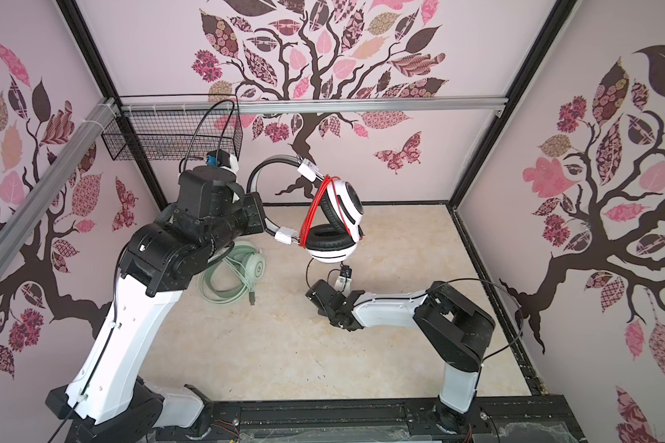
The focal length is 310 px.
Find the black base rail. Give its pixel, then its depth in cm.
(307, 424), 76.4 cm
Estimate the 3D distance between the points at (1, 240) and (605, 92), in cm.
126.3
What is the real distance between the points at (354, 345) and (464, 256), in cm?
52.2
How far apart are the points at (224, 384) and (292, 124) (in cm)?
81.2
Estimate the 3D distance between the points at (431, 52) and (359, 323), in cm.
75.8
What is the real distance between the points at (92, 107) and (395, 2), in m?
0.839
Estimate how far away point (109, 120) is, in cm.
86.3
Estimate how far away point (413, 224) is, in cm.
115.8
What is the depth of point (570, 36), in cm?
76.9
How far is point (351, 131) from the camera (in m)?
1.042
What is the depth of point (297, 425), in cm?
75.8
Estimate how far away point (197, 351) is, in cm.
87.3
